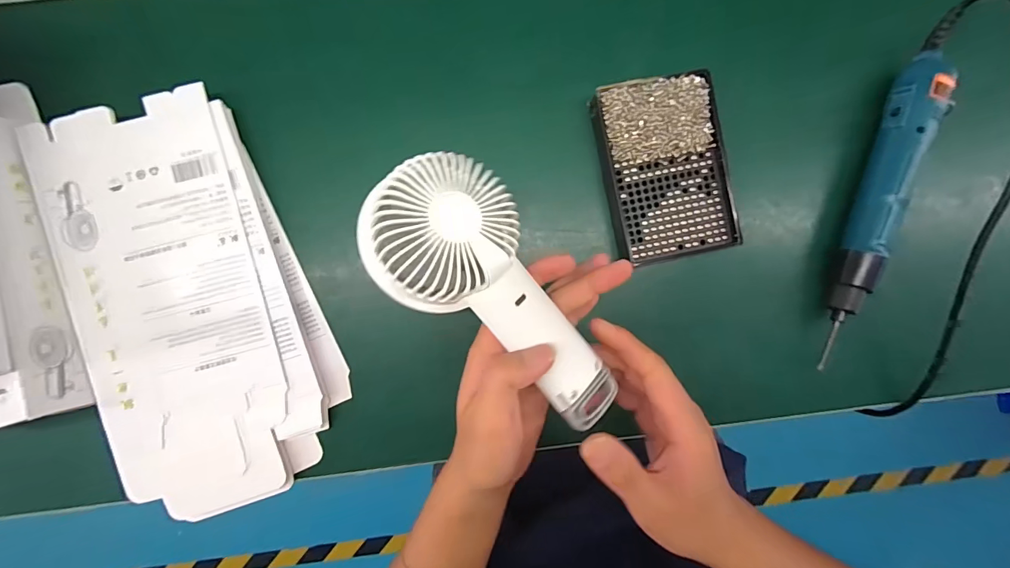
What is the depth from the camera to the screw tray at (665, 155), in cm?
33.1
